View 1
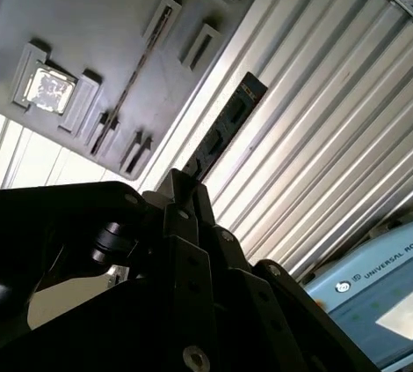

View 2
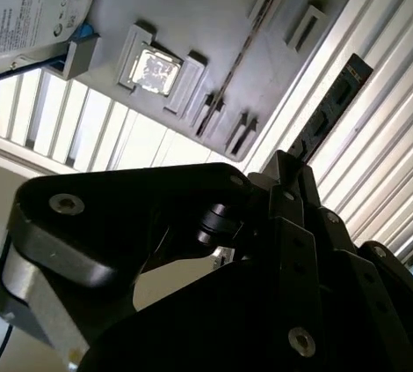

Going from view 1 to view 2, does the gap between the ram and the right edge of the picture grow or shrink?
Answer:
Shrink.
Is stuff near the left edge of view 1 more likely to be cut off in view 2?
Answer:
No.
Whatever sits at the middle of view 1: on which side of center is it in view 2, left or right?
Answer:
Right.
